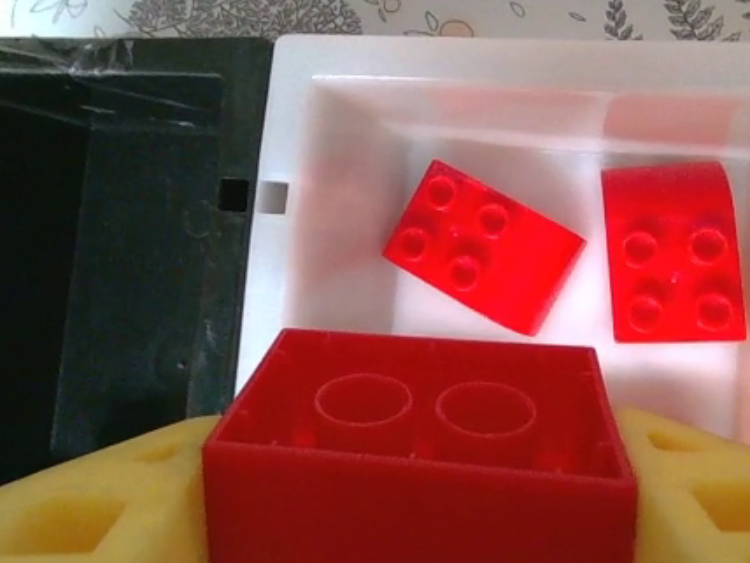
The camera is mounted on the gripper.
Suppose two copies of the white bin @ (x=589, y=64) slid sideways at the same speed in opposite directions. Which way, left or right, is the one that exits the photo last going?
left
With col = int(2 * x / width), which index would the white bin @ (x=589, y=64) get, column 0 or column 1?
column 1
